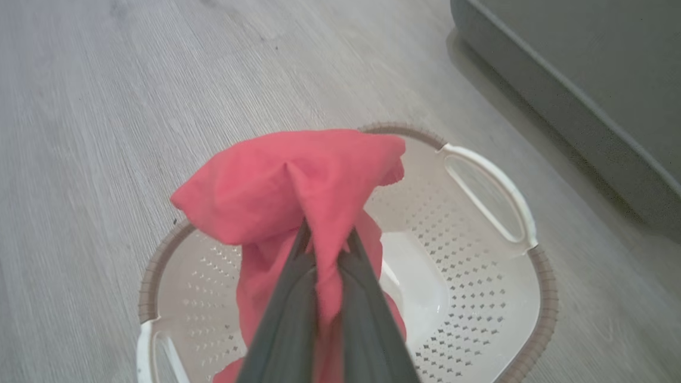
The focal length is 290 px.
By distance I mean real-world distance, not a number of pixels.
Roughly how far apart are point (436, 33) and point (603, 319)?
556mm

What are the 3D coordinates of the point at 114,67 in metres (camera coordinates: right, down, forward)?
(-0.398, -0.218, 0.487)

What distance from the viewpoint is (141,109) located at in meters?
0.459

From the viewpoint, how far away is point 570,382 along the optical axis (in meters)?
0.360

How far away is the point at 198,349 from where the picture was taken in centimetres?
24.5

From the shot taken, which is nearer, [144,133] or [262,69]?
[144,133]

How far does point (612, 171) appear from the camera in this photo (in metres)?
0.403

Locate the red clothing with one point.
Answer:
[291, 184]

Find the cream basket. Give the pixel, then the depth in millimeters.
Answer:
(544,314), 232 millimeters

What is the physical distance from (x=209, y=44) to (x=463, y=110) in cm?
47.7

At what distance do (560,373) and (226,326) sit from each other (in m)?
0.409

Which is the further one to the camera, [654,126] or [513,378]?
[654,126]

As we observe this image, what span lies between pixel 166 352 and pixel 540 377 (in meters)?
0.418

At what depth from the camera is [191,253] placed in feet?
0.787

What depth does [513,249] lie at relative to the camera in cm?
26.5

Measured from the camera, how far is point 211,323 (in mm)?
282

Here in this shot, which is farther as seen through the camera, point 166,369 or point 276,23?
point 276,23

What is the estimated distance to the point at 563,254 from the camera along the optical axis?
424 mm

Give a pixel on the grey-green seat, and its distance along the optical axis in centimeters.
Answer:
(601,64), 33.9 centimeters

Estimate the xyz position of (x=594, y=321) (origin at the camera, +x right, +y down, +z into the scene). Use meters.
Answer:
(0.343, 0.176, 0.391)
